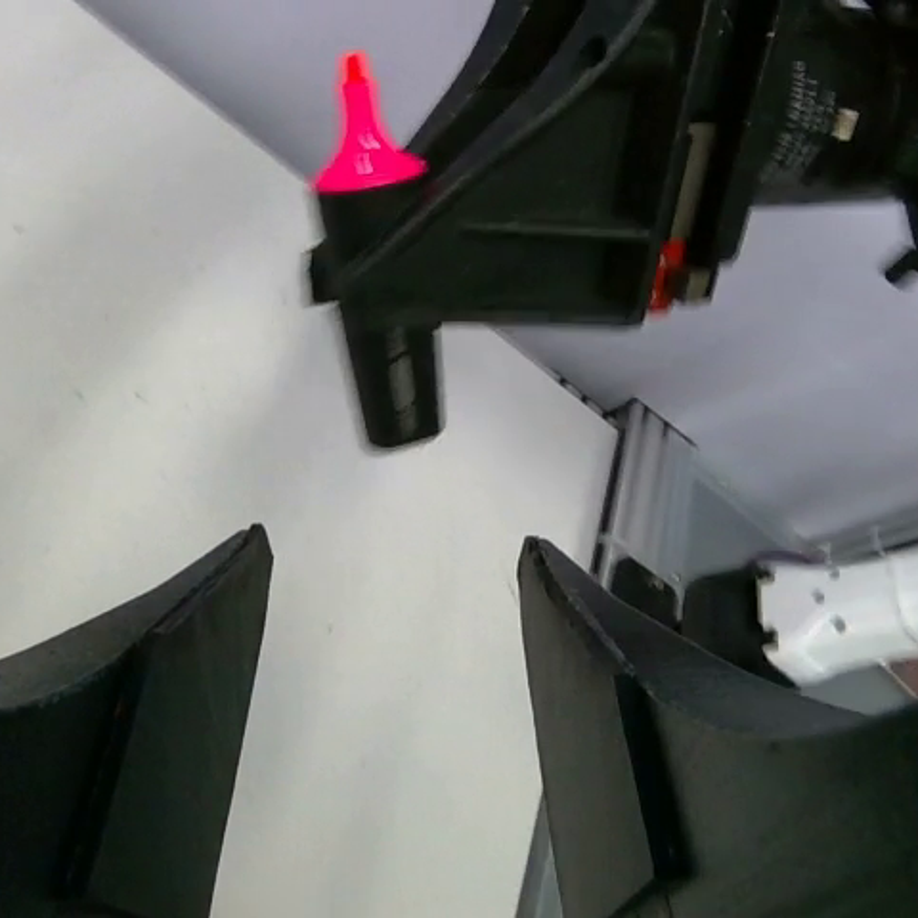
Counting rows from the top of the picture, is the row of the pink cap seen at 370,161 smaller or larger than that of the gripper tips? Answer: Smaller.
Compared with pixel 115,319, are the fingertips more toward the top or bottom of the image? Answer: Bottom.
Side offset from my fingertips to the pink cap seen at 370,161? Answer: 7 mm to the left.
